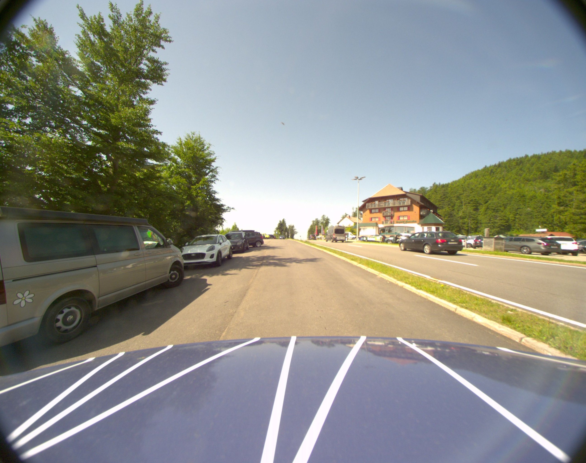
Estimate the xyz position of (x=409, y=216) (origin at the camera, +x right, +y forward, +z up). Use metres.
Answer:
(36.40, 64.82, 5.37)

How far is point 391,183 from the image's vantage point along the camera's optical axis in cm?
6940

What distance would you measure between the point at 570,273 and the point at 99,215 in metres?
16.9

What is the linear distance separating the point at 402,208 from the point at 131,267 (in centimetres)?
7413

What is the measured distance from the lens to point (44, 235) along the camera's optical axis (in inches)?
117

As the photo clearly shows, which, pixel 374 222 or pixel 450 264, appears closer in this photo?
pixel 450 264

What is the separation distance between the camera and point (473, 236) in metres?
31.4

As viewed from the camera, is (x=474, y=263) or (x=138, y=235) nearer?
(x=138, y=235)

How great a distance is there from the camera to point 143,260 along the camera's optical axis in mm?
4760

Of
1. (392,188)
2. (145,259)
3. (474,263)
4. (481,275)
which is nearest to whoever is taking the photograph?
(145,259)

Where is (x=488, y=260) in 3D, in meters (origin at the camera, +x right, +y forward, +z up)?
(9.79, 10.35, -1.35)

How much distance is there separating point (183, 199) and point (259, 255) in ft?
20.5

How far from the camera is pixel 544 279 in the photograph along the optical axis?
6.37 m

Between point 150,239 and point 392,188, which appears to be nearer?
point 150,239

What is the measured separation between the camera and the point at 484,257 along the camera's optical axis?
1151 centimetres

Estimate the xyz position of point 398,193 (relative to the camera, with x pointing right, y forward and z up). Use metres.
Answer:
(33.16, 65.58, 12.71)

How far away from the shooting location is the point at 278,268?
8.98m

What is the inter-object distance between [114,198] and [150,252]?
3.98 metres

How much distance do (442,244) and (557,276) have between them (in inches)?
188

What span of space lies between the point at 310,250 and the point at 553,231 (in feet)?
198

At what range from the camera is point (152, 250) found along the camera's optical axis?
5581mm

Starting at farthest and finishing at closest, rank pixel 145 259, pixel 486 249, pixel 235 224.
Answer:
pixel 235 224
pixel 486 249
pixel 145 259

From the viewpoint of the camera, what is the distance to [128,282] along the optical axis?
4.36 meters
